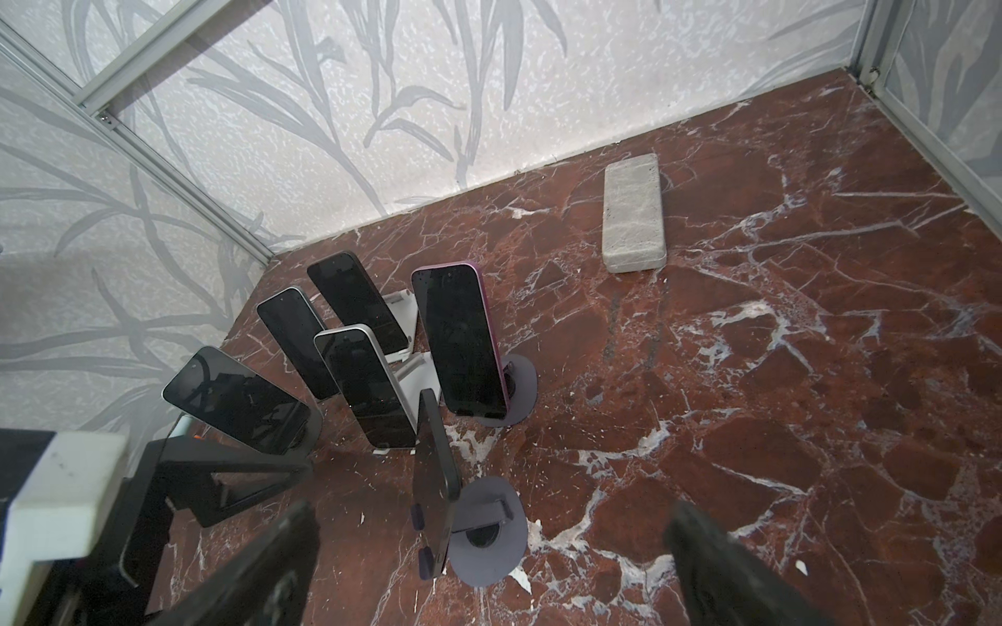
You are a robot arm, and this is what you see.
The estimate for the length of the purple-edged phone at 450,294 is 14.4 cm.
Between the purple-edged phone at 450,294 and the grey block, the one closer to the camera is the purple-edged phone.
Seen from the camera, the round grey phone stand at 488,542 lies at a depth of 32.2 cm.
